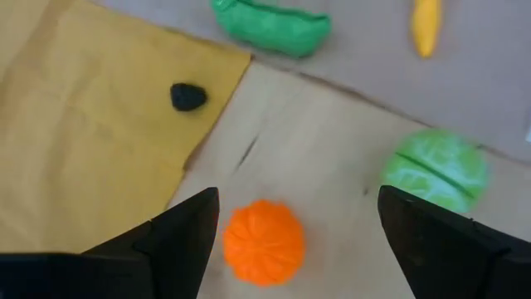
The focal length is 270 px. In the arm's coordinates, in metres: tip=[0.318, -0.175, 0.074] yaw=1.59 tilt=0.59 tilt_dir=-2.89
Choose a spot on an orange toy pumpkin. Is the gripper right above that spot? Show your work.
Orange toy pumpkin: at (262, 236)
Where the gripper would land: (301, 204)
Gap right in the picture ≈ -0.021 m
Gap up in the picture ≈ -0.019 m
Picture right, in the arm's axes = (cos(yaw), sin(yaw)) = (cos(1.59), sin(1.59)) = (-0.019, 1.000)
Picture up, in the arm's axes = (-sin(yaw), cos(yaw)) = (-1.000, -0.019)
Move = gap right * picture right + gap up * picture up = -0.021 * (-0.019, 1.000) + (-0.019) * (-1.000, -0.019) = (0.019, -0.021) m
Goal = tip + move = (0.318, -0.175) + (0.019, -0.021) = (0.337, -0.196) m
Length of the move = sqrt(0.019^2 + (-0.021)^2) = 0.028 m
Lined up (within 0.02 m)? 0.028 >= 0.02, so no
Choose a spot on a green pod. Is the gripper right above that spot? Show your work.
Green pod: at (290, 31)
Where the gripper would land: (301, 204)
Gap right in the picture ≈ -0.003 m
Gap up in the picture ≈ 0.115 m
Picture right, in the arm's axes = (cos(yaw), sin(yaw)) = (cos(1.59), sin(1.59)) = (-0.019, 1.000)
Picture up, in the arm's axes = (-sin(yaw), cos(yaw)) = (-1.000, -0.019)
Move = gap right * picture right + gap up * picture up = -0.003 * (-0.019, 1.000) + 0.115 * (-1.000, -0.019) = (-0.115, -0.005) m
Goal = tip + move = (0.318, -0.175) + (-0.115, -0.005) = (0.203, -0.180) m
Length of the move = sqrt((-0.115)^2 + (-0.005)^2) = 0.115 m
Lined up (within 0.02 m)? 0.115 >= 0.02, so no
